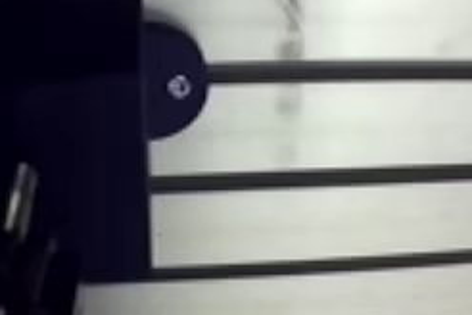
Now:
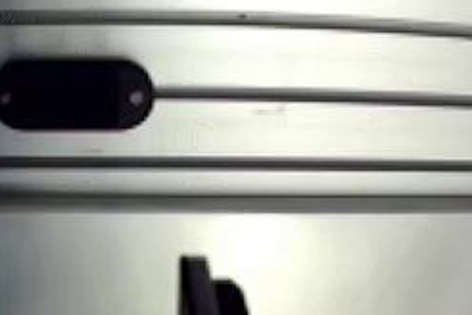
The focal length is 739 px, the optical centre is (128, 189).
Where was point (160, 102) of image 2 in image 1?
out of view
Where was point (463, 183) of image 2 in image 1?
out of view
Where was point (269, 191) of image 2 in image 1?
out of view
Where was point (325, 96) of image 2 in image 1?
out of view
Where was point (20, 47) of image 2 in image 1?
out of view
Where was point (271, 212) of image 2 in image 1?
out of view
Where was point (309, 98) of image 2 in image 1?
out of view
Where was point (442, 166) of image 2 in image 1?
out of view
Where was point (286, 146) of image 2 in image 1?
out of view
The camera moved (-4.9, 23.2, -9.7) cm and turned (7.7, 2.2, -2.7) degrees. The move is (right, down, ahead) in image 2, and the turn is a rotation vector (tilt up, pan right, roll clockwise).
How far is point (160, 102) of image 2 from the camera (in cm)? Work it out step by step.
Match in image 1: out of view, so can't triangulate
Estimated depth: about 47.1 cm
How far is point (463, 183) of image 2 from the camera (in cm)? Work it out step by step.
Match in image 1: out of view, so can't triangulate
Estimated depth: about 49.9 cm
